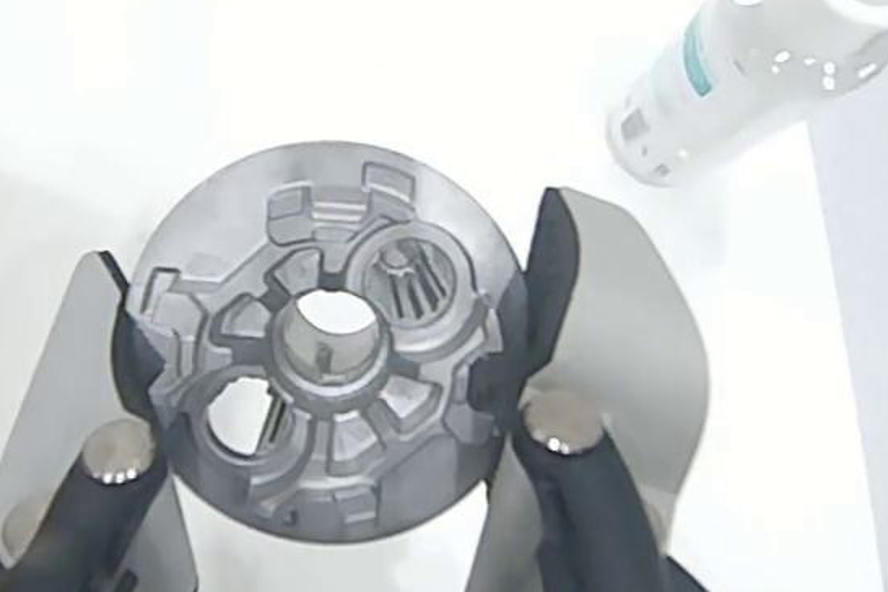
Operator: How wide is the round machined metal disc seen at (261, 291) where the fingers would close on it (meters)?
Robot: Approx. 0.050 m
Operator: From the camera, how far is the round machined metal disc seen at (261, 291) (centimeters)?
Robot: Approx. 10.5 cm
